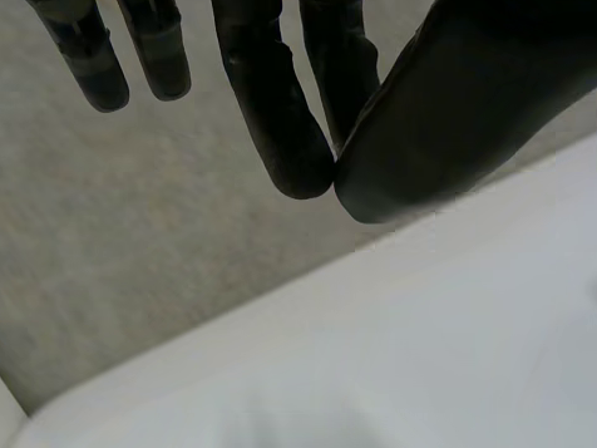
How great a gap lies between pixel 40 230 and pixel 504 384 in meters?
0.520

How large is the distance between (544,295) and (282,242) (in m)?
0.339

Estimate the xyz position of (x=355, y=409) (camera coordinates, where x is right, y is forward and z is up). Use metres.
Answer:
(0.039, 0.327, -0.125)

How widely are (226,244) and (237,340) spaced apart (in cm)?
14.0

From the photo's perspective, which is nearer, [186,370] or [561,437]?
[561,437]

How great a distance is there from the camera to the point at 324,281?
58.8cm

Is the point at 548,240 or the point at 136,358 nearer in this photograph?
the point at 548,240

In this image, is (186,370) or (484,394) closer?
(484,394)

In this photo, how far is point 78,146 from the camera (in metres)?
0.572

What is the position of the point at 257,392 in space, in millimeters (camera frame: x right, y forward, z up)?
(-33, 397, -137)

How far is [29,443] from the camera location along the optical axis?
0.507 meters

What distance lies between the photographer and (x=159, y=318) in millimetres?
622

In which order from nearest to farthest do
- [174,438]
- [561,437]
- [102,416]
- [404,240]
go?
[561,437] → [174,438] → [102,416] → [404,240]

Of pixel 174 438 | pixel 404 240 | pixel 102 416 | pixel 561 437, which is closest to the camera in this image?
pixel 561 437

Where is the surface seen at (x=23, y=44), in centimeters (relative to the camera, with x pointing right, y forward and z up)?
(-29.8, 54.5, 19.4)

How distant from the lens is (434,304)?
16.67 inches

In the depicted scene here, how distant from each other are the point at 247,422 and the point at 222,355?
5.64 inches

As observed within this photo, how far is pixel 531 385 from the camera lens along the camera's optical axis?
11.29 inches

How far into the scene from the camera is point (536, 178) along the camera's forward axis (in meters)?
0.617

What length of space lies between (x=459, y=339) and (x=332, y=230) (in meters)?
0.305

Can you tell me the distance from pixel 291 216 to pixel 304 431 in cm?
33.8

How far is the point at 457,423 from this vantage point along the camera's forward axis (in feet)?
0.924

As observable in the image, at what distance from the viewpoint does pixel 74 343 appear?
1.997 ft
